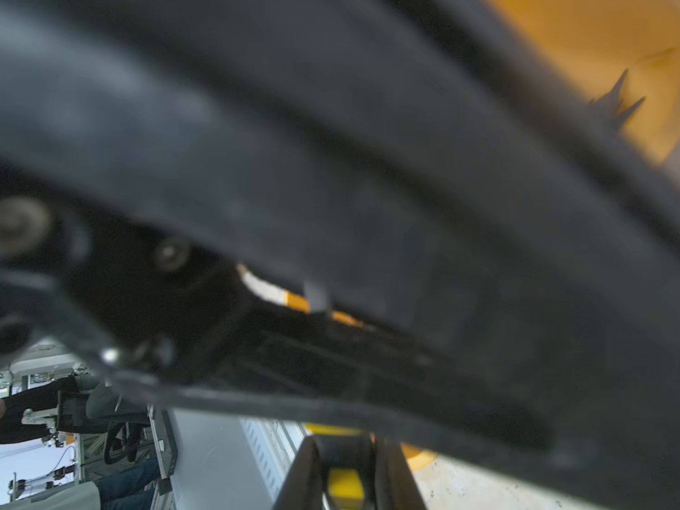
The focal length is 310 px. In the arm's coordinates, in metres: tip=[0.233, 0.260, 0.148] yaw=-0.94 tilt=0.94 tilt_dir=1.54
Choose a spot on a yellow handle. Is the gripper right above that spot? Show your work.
Yellow handle: pixel (343, 488)
Going straight down, the gripper lands at: (511, 358)
Error right in the picture ≈ 0.010 m, ignoring height (the point only appears left of the landing spot because of the viewpoint)
Error up in the picture ≈ -0.006 m
Picture right, in the arm's axes = (cos(yaw), sin(yaw)) = (cos(-0.94), sin(-0.94)) = (0.590, -0.808)
Picture up, in the arm's axes = (-sin(yaw), cos(yaw)) = (0.808, 0.590)
Move = error right · picture right + error up · picture up = 0.010 · (0.590, -0.808) + (-0.006) · (0.808, 0.590) = (0.001, -0.012) m
New position = tip + move = (0.233, 0.260) + (0.001, -0.012) = (0.234, 0.248) m
Distance to move = √(0.001² + (-0.012)²) = 0.012 m
Lined up (within 0.02 m)? 0.012 < 0.02, so yes
